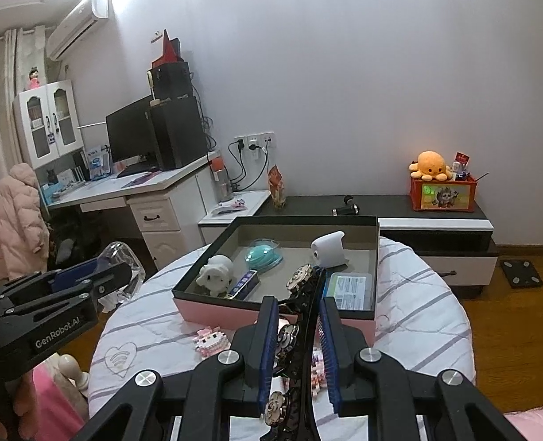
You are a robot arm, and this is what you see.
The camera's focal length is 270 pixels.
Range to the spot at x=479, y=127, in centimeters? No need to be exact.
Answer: Around 107 centimeters.
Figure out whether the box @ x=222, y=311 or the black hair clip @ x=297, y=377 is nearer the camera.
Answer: The black hair clip is in front.
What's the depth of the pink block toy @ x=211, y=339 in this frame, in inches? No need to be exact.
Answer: I'd say 13 inches.
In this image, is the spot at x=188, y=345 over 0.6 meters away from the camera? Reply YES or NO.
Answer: NO
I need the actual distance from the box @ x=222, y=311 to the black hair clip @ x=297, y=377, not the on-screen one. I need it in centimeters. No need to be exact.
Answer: That's roughly 27 centimeters.
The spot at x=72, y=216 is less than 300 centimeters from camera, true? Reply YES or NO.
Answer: YES
